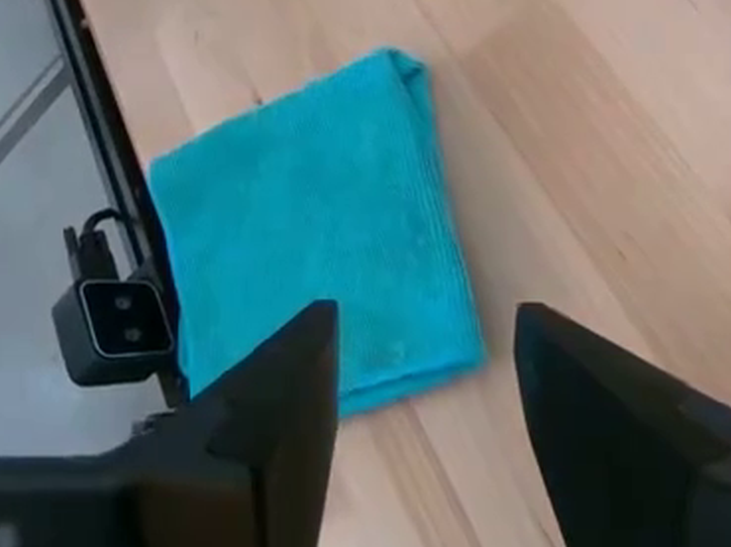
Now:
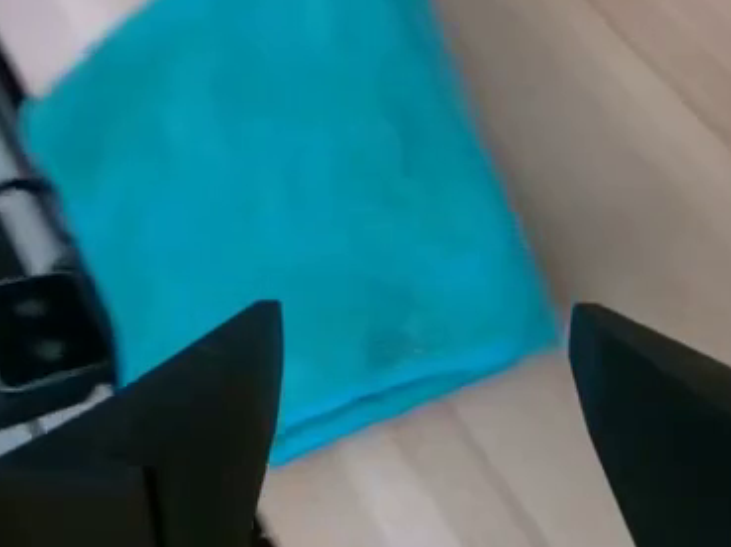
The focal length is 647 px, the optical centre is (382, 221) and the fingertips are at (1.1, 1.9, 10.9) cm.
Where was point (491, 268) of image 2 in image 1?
[450, 309]
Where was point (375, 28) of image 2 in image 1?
[403, 160]
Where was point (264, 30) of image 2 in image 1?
[332, 148]
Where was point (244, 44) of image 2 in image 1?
[317, 154]
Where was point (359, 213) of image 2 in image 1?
[373, 268]
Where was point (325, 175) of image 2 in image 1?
[355, 242]
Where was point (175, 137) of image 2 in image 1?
[256, 203]
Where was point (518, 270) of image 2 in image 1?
[465, 311]
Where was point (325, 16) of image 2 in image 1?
[373, 147]
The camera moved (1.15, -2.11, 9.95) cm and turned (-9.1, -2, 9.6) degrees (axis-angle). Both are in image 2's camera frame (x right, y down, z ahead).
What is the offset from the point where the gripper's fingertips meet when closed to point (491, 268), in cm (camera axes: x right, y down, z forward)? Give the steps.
Same point in image 1: (450, 309)
Lens distortion: small
With the camera's turn undone = (450, 309) rotated by (9.1, 2, -9.6) degrees = (477, 192)
Parallax in y = 192 - 268 = -76 px
Pixels from centre = 192 - 221 = -29 px
Depth = (focal length · move down - pixels from centre · move ahead) / parallax = (647 · (-2.11) - (-29) · 9.95) / (-76) = (-1365.17 - (-288.55)) / (-76) = -1076.62 / (-76) = 14.2 cm
Right of the camera = (x - centre x) · depth / focal length = (491 - 382) · 14.2 / 647 = 2.4 cm
Down from the camera = (y - centre y) · depth / focal length = (268 - 221) · 14.2 / 647 = 1.0 cm
From the fingertips = (right, down, depth) - fingertips = (2.4, 1.0, 14.2) - (1.1, 1.9, 10.9) = (1.3, -0.9, 3.3) cm
Is that point where the fingertips would close? no
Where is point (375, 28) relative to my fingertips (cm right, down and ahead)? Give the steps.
Same point in image 1: (403, 160)
Lens distortion: small
With the camera's turn undone = (403, 160) rotated by (9.1, 2, -9.6) degrees = (407, 49)
Parallax in x = 407 - 375 = 32 px
Pixels from centre = 407 - 382 = 25 px
Depth = (focal length · move right - pixels from centre · move ahead) / parallax = (647 · 1.15 - 25 · 9.95) / 32 = (744.05 - 248.75) / 32 = 495.3 / 32 = 15.5 cm
Right of the camera = (x - centre x) · depth / focal length = (375 - 382) · 15.5 / 647 = -0.2 cm
Down from the camera = (y - centre y) · depth / focal length = (28 - 221) · 15.5 / 647 = -4.6 cm
From the fingertips = (right, down, depth) - fingertips = (-0.2, -4.6, 15.5) - (1.1, 1.9, 10.9) = (-1.3, -6.5, 4.6) cm
Is that point where the fingertips would close? no
